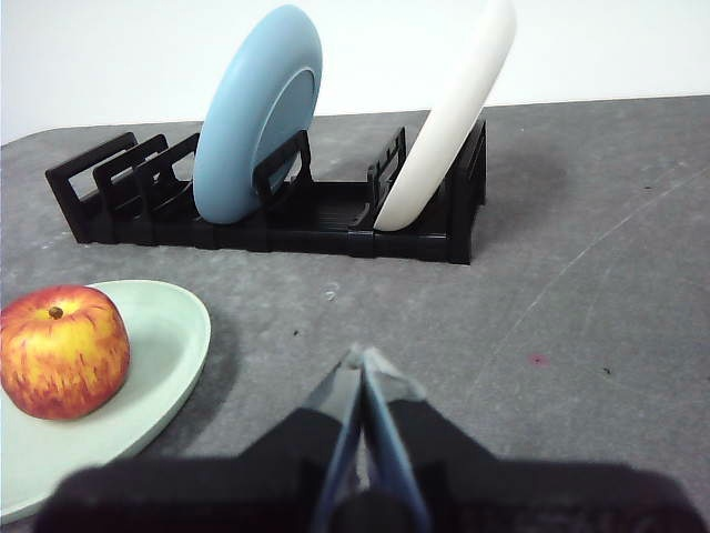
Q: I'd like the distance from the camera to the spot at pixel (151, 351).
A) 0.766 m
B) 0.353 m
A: B
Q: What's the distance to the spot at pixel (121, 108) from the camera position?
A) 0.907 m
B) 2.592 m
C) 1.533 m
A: A
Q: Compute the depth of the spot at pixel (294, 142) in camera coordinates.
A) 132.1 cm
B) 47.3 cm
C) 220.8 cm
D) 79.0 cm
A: B
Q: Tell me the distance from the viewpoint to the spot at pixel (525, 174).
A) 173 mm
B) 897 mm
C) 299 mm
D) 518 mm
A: D
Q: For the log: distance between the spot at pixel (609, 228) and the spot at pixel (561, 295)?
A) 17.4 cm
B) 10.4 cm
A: B
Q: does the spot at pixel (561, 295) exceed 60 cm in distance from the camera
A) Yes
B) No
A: B
